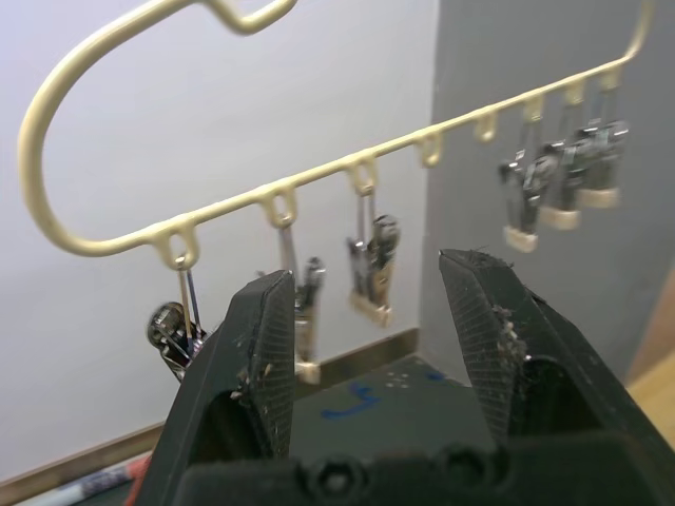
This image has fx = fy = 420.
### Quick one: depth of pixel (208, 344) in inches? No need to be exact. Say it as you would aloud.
three inches

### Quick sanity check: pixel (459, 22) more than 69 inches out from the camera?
no

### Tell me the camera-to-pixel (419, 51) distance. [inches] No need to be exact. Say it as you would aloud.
thirty-two inches

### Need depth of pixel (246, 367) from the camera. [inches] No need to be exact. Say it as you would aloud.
three inches

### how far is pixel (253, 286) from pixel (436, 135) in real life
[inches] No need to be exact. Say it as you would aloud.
five inches

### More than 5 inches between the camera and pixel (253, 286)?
no

